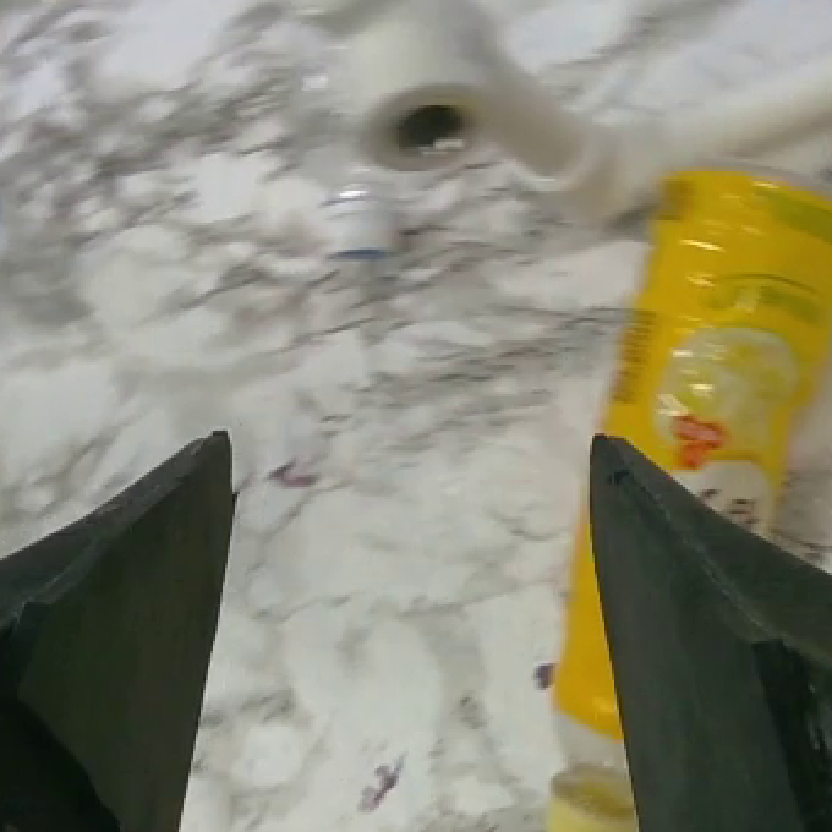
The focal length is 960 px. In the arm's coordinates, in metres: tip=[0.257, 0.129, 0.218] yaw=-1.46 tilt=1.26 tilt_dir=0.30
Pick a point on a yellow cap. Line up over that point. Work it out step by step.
Yellow cap: pixel (593, 828)
Where the gripper would land: (758, 565)
Error right in the picture ≈ -0.052 m
Error up in the picture ≈ -0.078 m
Picture right, in the arm's axes = (cos(yaw), sin(yaw)) = (cos(-1.46), sin(-1.46)) = (0.111, -0.994)
Picture up, in the arm's axes = (-sin(yaw), cos(yaw)) = (0.994, 0.111)
Move = error right × picture right + error up × picture up = -0.052 × (0.111, -0.994) + (-0.078) × (0.994, 0.111) = (-0.083, 0.043) m
Target = tip + move = (0.257, 0.129) + (-0.083, 0.043) = (0.174, 0.172) m
Distance to move = √((-0.083)² + 0.043²) = 0.093 m
Lined up already (within 0.02 m)? 0.093 ≥ 0.02, so no
